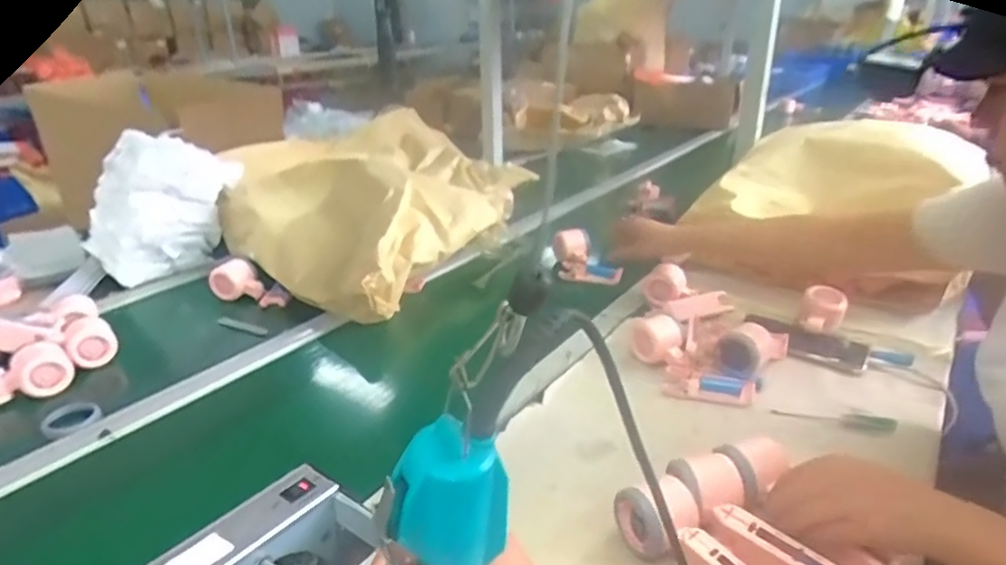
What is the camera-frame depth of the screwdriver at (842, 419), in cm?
74.2
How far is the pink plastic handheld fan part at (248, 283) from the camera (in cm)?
103.8
